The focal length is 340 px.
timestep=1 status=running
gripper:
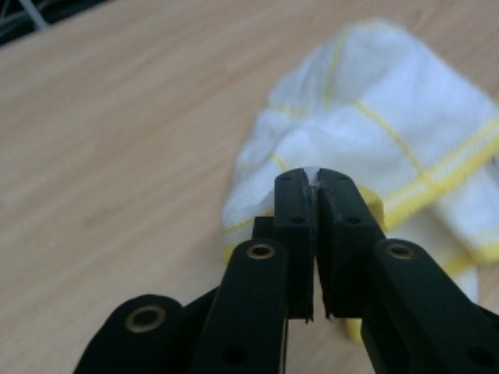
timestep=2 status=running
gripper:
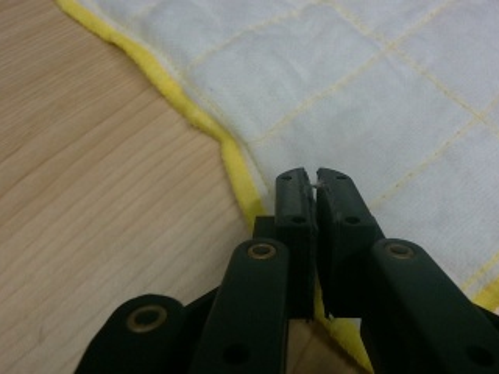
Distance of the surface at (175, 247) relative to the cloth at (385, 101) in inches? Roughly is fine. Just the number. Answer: 4
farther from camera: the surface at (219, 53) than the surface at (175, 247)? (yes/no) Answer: Yes.
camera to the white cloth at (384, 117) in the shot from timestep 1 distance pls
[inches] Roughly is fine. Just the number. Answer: 5
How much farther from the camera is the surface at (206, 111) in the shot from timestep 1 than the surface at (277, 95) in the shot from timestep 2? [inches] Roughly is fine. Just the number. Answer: 4
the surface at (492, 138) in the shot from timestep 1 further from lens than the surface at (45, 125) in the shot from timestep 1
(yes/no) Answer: No.
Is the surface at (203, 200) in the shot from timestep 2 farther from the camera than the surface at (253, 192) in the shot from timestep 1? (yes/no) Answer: No.
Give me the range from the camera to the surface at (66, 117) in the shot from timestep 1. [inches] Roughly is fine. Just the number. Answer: 11
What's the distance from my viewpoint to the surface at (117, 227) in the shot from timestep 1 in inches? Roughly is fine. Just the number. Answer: 8
